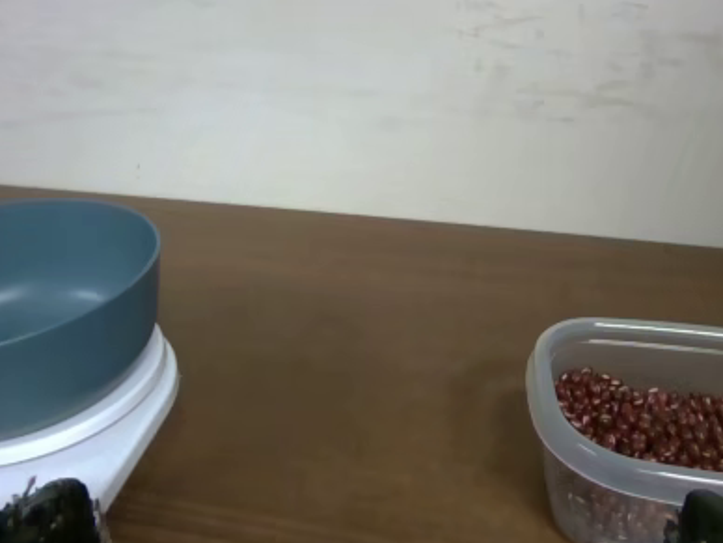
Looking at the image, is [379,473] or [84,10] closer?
[379,473]

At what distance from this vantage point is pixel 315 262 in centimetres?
54.1

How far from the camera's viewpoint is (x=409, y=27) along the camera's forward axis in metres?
0.545

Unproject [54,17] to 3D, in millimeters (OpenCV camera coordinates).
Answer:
(-289, -240, 592)

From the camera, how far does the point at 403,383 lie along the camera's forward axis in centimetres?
39.2

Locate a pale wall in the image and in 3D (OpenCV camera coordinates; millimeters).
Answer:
(395, 71), at (33, -184, 565)

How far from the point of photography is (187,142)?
0.630 metres

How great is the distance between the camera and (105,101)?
2.047 feet

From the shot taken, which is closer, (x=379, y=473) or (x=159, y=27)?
(x=379, y=473)

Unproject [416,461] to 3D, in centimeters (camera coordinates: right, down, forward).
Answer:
(3.1, 10.5, 33.1)

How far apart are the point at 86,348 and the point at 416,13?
41.0 cm

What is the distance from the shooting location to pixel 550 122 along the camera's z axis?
1.842 feet

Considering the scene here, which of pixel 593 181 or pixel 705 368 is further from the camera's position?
pixel 593 181

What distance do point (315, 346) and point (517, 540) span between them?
0.194 m

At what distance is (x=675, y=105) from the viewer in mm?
536

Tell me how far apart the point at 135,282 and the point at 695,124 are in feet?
1.649

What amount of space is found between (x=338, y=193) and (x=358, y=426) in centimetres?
32.3

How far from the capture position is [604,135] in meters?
0.558
